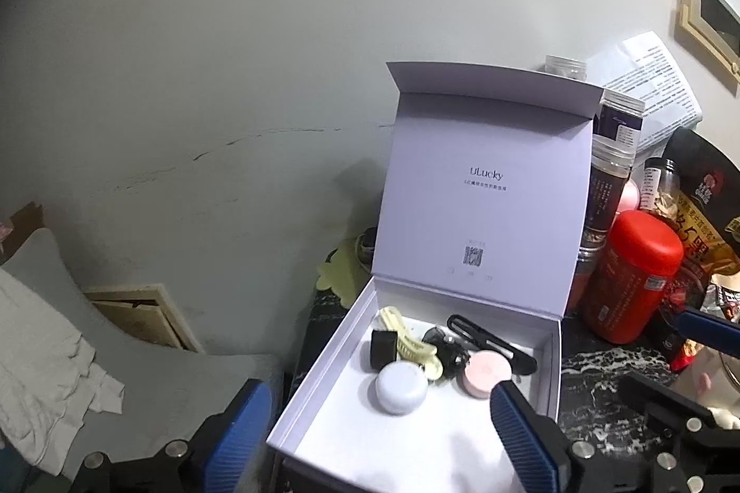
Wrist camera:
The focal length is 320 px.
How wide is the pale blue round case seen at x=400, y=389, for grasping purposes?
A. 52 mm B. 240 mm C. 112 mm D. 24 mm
A
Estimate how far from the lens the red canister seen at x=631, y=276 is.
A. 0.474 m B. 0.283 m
B
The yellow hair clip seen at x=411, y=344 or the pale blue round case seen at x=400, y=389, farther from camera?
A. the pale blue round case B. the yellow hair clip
B
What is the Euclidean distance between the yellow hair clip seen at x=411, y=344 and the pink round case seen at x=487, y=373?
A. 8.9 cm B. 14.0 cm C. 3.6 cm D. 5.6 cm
A
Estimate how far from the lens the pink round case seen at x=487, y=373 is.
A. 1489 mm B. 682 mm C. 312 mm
C
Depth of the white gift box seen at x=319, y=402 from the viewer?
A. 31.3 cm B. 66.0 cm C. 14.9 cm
A
